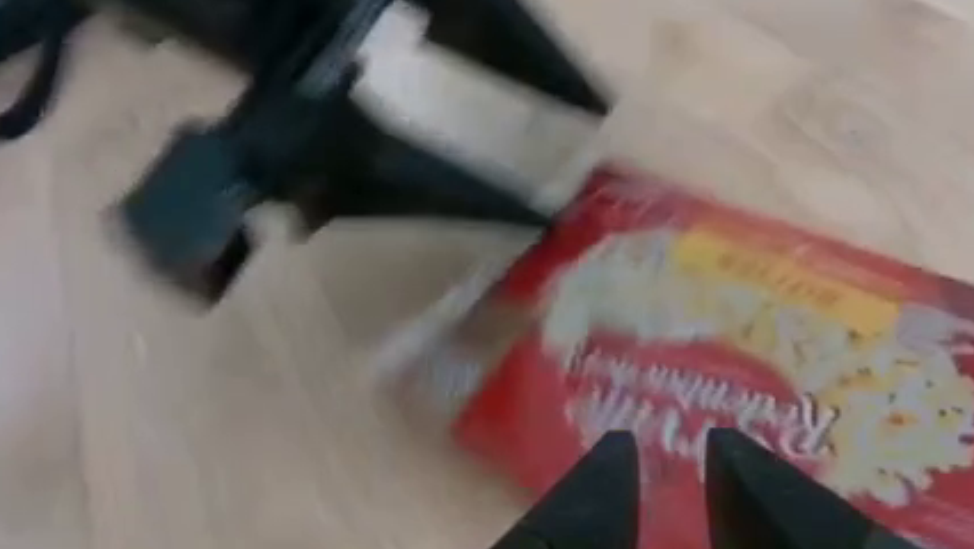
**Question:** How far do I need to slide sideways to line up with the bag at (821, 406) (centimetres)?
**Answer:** right: 4.1 centimetres

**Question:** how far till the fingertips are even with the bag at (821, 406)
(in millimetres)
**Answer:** about 57 millimetres

